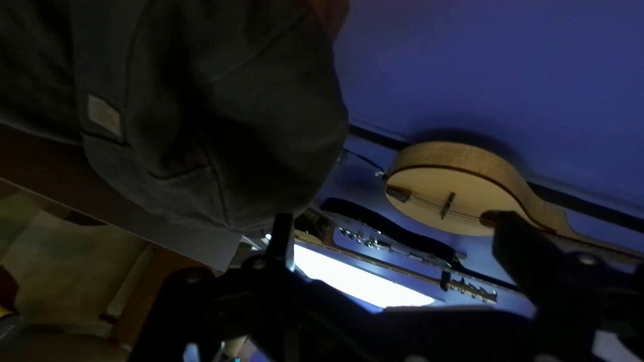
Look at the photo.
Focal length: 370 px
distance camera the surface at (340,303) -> 0.090 m
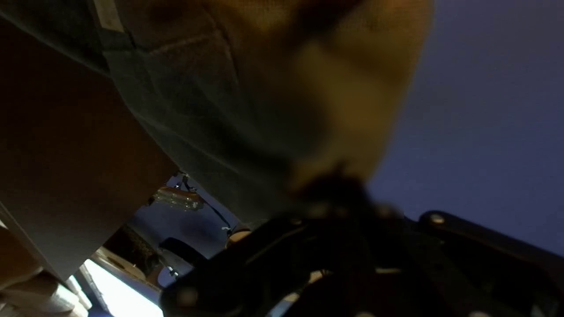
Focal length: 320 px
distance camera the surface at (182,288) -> 0.087 m
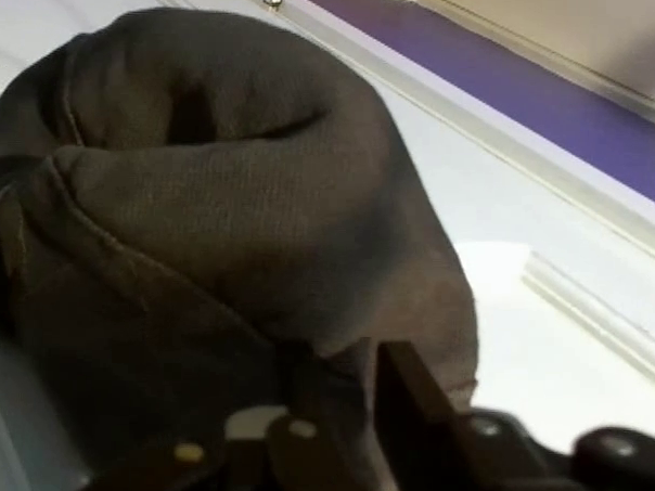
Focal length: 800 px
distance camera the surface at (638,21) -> 1.138 m
